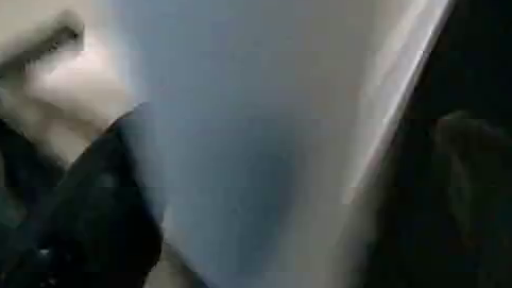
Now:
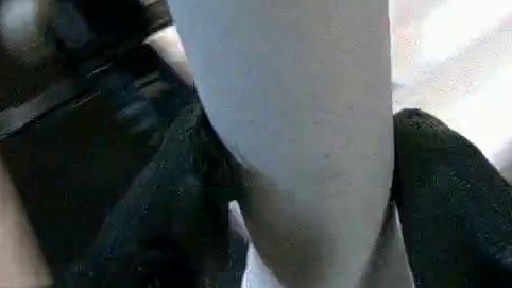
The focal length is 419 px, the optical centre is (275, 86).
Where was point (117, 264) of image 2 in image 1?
on the gripper
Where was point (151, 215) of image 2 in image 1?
on the gripper
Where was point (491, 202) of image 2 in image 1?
on the gripper
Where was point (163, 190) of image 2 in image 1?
on the gripper
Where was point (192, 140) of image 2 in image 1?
on the gripper
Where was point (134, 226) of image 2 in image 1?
on the gripper
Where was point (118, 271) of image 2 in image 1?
on the gripper
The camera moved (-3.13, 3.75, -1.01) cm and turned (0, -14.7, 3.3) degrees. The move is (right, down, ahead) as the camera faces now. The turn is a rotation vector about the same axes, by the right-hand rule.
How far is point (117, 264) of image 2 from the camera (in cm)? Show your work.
In image 1: it moves with the camera, so can't triangulate
Estimated depth ~ 6.2 cm
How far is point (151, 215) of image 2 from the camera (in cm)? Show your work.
In image 1: it moves with the camera, so can't triangulate
Estimated depth ~ 6.9 cm
